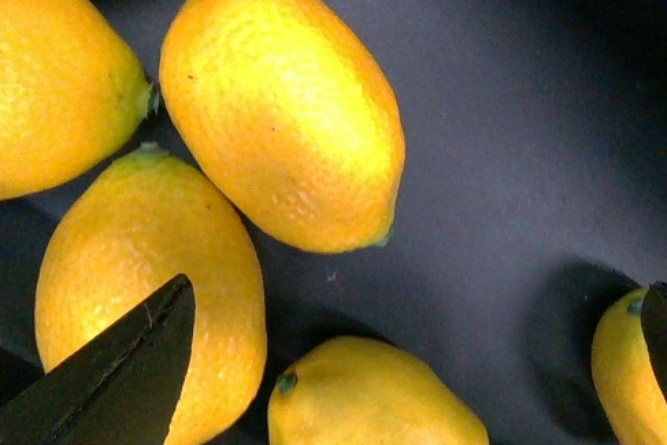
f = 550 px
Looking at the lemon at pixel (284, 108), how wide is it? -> About 5.0 cm
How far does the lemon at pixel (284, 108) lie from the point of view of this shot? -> About 12.3 cm
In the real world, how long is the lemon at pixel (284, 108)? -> About 7.6 cm
